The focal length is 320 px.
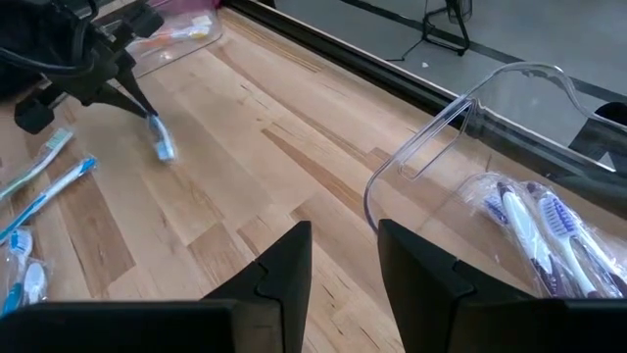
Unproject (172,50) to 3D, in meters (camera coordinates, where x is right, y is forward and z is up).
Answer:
(-0.234, 0.502, 0.200)

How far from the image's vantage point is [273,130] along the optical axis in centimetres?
36.6

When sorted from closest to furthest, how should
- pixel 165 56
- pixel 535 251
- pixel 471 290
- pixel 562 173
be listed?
pixel 471 290, pixel 535 251, pixel 562 173, pixel 165 56

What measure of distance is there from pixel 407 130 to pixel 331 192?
107mm

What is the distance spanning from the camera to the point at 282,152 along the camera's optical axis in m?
0.34

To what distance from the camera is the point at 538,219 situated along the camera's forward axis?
0.22m

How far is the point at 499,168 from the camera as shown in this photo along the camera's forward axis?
0.29 meters

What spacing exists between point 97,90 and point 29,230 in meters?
0.17

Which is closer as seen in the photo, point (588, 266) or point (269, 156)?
point (588, 266)

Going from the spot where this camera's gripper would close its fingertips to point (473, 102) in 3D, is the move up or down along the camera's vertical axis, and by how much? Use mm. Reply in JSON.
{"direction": "up", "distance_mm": 69}

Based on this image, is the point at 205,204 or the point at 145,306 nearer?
the point at 145,306

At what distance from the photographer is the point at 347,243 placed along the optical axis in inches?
10.67

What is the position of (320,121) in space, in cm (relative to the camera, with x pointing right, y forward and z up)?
(0.2, 36.3, 6.3)

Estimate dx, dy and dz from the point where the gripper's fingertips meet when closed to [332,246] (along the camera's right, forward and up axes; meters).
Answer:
(0.001, 0.162, -0.042)

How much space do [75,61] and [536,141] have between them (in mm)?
416

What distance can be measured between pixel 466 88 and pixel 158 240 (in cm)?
159.4

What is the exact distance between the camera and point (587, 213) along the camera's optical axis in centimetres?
25.2

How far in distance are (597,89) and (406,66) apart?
0.87 m

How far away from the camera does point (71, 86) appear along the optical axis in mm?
316

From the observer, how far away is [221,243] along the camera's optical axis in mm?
290

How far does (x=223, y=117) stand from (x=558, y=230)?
35.4 centimetres

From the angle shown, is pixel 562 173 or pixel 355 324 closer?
pixel 355 324

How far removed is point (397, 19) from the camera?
6.570ft

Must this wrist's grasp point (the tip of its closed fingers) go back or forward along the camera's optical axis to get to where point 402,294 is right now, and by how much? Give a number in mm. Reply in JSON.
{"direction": "back", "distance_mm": 27}

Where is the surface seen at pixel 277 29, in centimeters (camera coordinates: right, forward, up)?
(-6.5, 49.4, 22.8)

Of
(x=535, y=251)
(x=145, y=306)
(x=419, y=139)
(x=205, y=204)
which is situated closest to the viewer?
(x=145, y=306)

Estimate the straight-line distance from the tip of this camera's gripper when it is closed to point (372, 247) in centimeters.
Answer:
16.5
